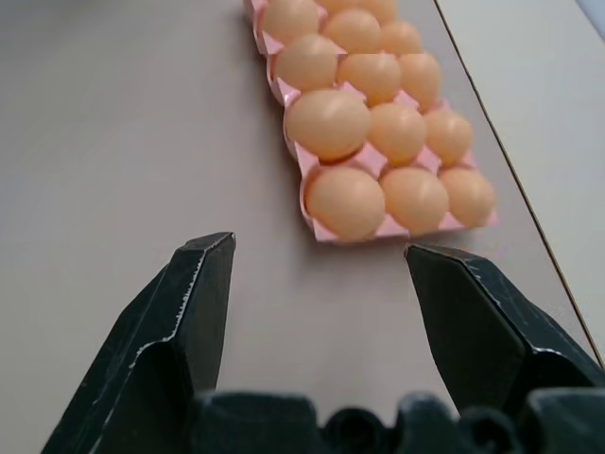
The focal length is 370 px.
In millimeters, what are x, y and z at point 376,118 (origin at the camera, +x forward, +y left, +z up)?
(225, -47, 65)

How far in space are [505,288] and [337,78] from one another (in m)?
0.207

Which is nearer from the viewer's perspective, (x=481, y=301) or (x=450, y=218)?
(x=481, y=301)

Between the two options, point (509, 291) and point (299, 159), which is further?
point (299, 159)

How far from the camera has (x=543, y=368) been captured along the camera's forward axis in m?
0.059

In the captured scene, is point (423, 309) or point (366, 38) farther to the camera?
point (366, 38)

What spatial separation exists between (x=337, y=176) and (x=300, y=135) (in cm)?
3.1

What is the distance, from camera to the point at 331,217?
0.628 feet

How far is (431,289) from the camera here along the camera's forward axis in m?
0.088

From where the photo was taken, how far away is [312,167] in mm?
204

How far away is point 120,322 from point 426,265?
0.219 ft

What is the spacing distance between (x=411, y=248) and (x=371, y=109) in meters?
0.162

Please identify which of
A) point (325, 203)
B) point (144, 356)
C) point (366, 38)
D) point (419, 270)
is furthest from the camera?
point (366, 38)

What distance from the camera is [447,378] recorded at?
0.084m

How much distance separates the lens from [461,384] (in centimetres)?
7.7

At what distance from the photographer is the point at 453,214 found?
22.8cm

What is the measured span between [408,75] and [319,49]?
7.2cm

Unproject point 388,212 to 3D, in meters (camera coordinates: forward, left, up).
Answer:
(0.211, -0.051, 0.008)

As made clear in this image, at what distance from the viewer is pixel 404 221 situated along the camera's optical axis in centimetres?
20.8

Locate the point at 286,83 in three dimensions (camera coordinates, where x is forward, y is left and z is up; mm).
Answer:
(226, 7, 86)

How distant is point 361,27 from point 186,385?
0.261m

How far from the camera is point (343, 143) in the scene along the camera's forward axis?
20.8 centimetres

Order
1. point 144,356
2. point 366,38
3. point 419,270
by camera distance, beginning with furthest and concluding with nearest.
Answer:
point 366,38
point 419,270
point 144,356
